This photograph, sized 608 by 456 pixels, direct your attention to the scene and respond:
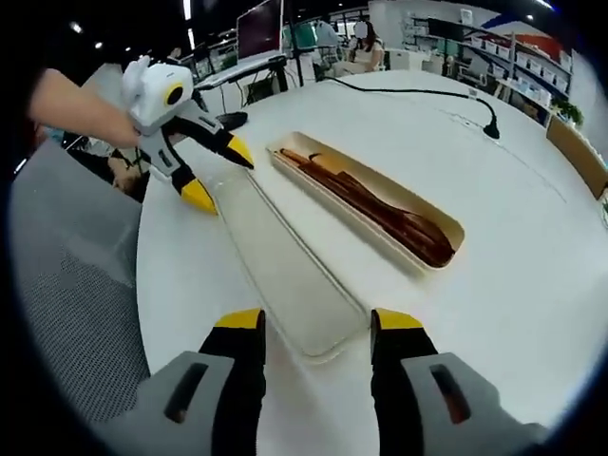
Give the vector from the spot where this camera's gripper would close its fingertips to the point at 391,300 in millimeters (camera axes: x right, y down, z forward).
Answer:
(42, 0, -3)

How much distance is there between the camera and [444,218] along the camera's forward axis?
0.134m

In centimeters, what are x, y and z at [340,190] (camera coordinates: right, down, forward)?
(2.5, -2.9, 18.6)

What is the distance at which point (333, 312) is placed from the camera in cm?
12.6

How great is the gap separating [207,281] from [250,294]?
1.87 inches

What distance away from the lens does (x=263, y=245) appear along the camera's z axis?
0.171m

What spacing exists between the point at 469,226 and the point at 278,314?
18.2 cm

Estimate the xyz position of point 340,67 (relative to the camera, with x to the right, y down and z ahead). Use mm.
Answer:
(305, -1782, 1827)

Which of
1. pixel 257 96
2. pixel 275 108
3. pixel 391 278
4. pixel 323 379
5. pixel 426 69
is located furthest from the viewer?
pixel 426 69

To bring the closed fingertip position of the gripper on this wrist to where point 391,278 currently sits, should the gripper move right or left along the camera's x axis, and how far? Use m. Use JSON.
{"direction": "right", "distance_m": 0.045}

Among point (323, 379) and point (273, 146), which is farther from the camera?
point (273, 146)

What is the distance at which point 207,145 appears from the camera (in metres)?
0.216

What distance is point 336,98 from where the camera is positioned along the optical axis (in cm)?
40.3

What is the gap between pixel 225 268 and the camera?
0.537ft

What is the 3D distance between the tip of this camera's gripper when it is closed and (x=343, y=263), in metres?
0.033

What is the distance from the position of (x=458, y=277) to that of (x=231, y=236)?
0.206 meters

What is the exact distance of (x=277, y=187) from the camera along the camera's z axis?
0.219 meters

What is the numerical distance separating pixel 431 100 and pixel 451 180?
33.5 cm

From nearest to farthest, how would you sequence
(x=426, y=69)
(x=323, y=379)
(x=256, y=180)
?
(x=323, y=379)
(x=256, y=180)
(x=426, y=69)

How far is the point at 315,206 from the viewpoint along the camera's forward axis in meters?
0.191

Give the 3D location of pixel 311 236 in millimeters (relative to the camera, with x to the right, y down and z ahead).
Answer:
(-3, 13, 171)

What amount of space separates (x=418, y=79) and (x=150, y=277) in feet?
2.953

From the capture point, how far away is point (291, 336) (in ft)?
0.391

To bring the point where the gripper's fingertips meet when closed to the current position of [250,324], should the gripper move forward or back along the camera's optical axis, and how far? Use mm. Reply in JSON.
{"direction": "back", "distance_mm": 42}

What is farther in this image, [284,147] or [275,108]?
[275,108]

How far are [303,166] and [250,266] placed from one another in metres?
0.124
